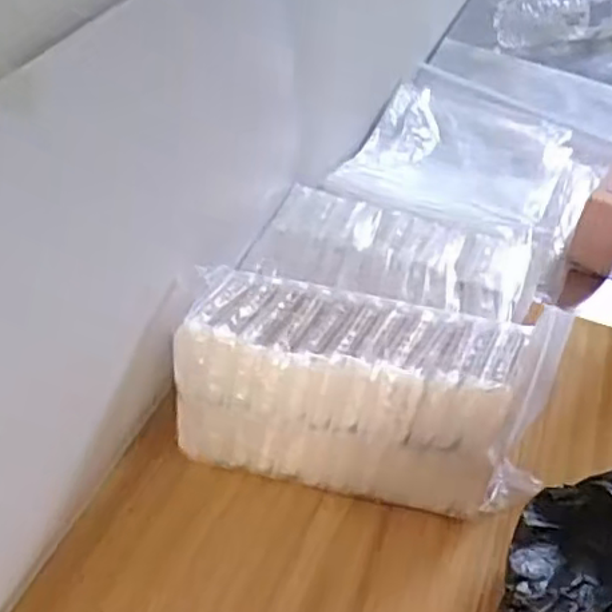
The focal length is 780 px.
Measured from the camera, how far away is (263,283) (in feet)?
1.635

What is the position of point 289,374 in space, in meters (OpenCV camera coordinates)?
(-0.010, 0.040, 0.454)

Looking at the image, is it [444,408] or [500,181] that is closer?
[444,408]

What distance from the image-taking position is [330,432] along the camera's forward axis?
479 mm

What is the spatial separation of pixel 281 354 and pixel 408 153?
489 millimetres

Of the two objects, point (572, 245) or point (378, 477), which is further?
point (572, 245)

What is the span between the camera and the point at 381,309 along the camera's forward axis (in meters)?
0.487

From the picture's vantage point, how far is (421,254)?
58.2cm

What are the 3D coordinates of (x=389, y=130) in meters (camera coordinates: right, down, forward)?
(0.097, -0.200, 0.916)

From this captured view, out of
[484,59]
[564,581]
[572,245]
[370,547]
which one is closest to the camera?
[564,581]

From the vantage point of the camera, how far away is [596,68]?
1.116 meters

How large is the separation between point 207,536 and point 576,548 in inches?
8.93

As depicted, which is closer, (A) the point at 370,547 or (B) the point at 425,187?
(A) the point at 370,547

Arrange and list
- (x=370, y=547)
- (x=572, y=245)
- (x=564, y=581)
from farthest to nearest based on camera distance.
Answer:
(x=572, y=245) → (x=370, y=547) → (x=564, y=581)

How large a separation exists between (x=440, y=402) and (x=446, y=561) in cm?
11.4

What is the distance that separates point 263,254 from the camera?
1.921 ft

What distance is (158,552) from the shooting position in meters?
0.474

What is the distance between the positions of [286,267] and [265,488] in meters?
0.164

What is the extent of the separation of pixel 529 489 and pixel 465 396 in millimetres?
130

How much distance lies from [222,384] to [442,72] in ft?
2.297

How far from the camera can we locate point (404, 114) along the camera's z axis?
933 millimetres

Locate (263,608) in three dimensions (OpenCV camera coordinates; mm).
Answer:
(-26, 184, 461)

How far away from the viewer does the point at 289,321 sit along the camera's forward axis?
0.473 metres
